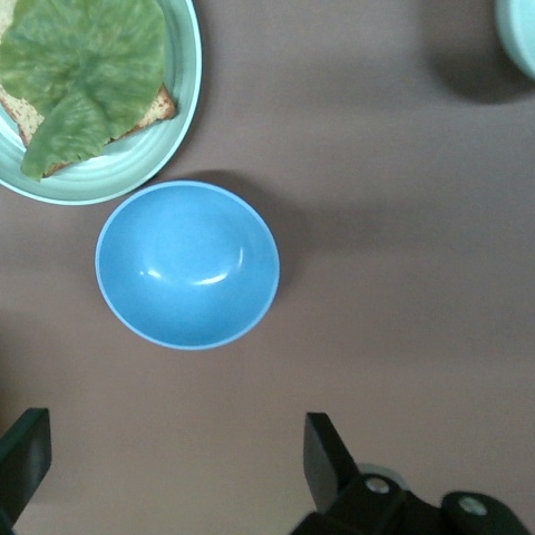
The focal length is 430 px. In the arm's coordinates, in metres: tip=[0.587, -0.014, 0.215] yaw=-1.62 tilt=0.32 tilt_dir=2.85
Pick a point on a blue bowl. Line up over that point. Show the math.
Blue bowl: at (187, 255)
Where the gripper would land: (210, 251)
Gap right in the picture ≈ -0.019 m
Gap up in the picture ≈ -0.004 m
Picture right, in the arm's axes = (cos(yaw), sin(yaw)) = (cos(-1.62), sin(-1.62)) = (-0.049, -0.999)
Picture up, in the arm's axes = (-sin(yaw), cos(yaw)) = (0.999, -0.049)
Move = gap right · picture right + gap up · picture up = -0.019 · (-0.049, -0.999) + (-0.004) · (0.999, -0.049) = (-0.003, 0.019) m
New position = tip + move = (0.587, -0.014) + (-0.003, 0.019) = (0.584, 0.005) m
Distance to move = √((-0.003)² + 0.019²) = 0.019 m
Already lined up (within 0.02 m)? 0.019 < 0.02, so yes
